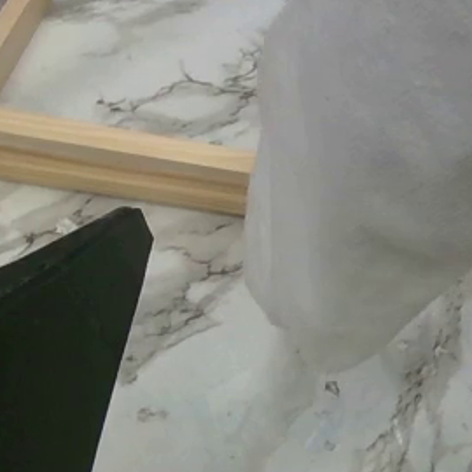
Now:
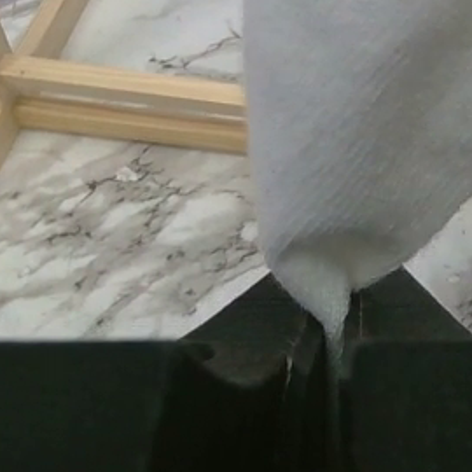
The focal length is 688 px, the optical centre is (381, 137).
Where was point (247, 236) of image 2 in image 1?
[192, 298]
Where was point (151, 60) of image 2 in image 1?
[98, 102]
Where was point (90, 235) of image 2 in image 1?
hidden
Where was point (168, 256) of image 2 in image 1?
hidden
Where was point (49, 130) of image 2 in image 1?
out of view
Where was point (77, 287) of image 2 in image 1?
hidden
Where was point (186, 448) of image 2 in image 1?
on the gripper
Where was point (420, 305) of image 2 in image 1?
on the gripper
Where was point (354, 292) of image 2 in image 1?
on the gripper
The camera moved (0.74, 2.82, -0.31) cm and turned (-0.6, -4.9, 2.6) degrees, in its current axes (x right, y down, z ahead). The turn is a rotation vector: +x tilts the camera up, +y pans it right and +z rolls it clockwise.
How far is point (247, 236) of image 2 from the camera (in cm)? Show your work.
In image 1: (192, 298)
Lens distortion: small
Without the rotation = (192, 298) rotated by (0.6, 4.9, -2.6) degrees = (261, 294)
Shift in y = 294 - 236 = 58 px
Pixels from centre = 294 - 137 = 157 px
Depth = (focal length * move down - pixels from centre * move ahead) / shift = (688 * 2.82 - 157 * (-0.31)) / 58 = (1940.16 - (-48.67)) / 58 = 1988.83 / 58 = 34.3 cm
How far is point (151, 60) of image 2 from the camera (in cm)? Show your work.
In image 1: (98, 102)
Lens distortion: small
Without the rotation = (98, 102) rotated by (0.6, 4.9, -2.6) degrees = (163, 107)
Shift in y = 107 - 60 = 47 px
Pixels from centre = 107 - 137 = -30 px
Depth = (focal length * move down - pixels from centre * move ahead) / shift = (688 * 2.82 - (-30) * (-0.31)) / 47 = (1940.16 - 9.3) / 47 = 1930.86 / 47 = 41.1 cm
